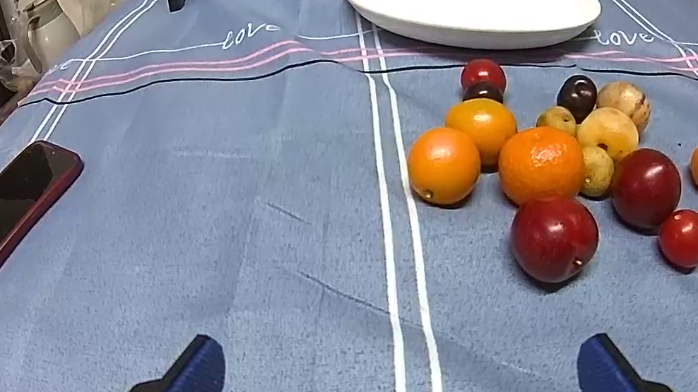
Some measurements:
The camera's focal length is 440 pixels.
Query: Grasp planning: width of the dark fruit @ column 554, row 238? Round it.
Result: 0.04 m
